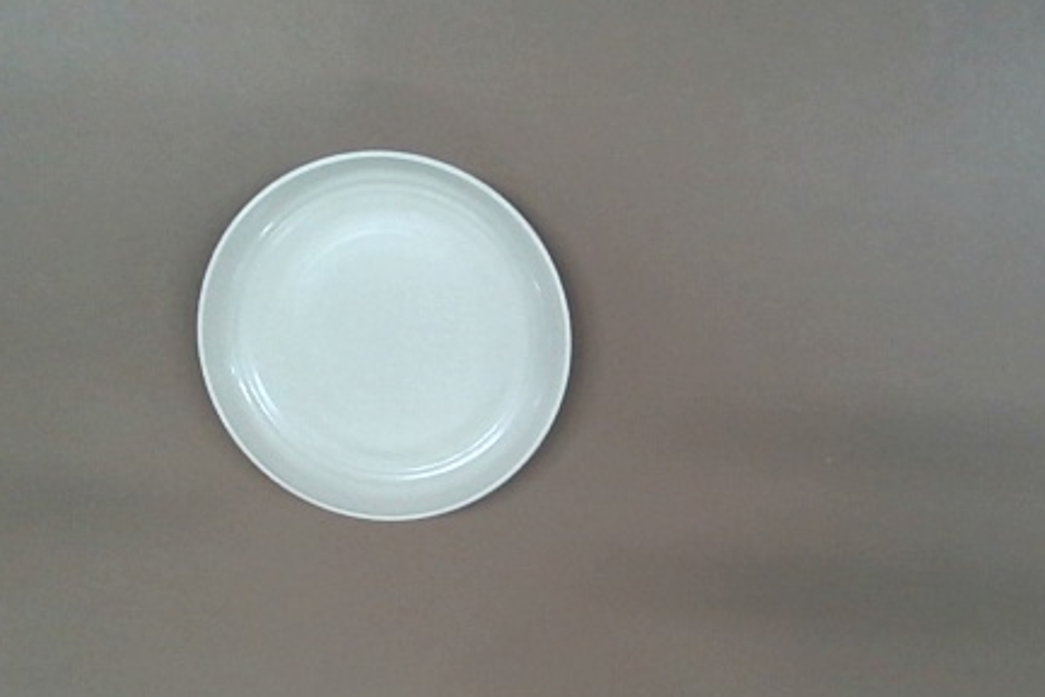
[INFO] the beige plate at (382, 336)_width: 7.9 in
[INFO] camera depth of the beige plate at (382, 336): 20.3 in
